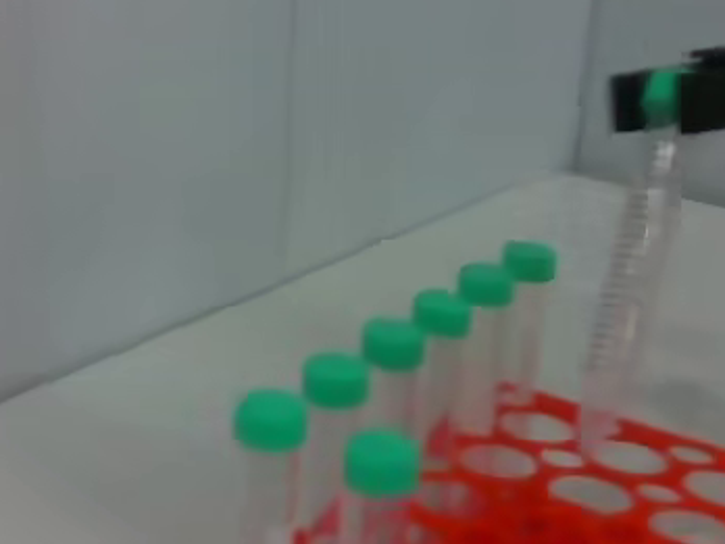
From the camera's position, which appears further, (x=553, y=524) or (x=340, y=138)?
(x=340, y=138)

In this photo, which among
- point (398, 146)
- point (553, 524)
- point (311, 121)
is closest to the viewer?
point (553, 524)

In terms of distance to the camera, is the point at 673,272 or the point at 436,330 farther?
the point at 673,272

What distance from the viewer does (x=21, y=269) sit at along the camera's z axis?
0.582 metres

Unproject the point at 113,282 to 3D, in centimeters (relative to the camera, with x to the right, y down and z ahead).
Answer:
(-12.7, 0.5, 63.8)

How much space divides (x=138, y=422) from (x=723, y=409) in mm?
293

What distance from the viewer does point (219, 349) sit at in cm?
67.3

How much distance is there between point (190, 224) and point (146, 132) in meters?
0.069

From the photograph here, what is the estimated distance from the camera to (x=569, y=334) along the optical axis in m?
0.734

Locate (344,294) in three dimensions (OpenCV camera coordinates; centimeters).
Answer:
(-1.0, 1.4, 76.1)

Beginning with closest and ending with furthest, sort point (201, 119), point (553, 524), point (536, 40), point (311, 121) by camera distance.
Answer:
1. point (553, 524)
2. point (201, 119)
3. point (311, 121)
4. point (536, 40)

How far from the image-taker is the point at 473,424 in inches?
19.18

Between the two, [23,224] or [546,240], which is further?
[546,240]

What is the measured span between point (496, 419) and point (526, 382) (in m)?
0.024

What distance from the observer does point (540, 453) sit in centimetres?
48.9

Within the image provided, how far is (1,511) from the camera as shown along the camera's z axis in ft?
1.663

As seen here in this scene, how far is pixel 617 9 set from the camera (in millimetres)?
1009

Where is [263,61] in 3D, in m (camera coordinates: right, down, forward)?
(-0.054, -0.115, 0.692)

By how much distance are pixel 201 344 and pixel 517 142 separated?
1.268 feet

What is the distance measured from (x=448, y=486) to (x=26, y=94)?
0.840ft

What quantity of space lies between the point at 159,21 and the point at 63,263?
0.418 ft

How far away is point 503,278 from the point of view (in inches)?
18.74

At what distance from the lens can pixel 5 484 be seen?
1.726 feet
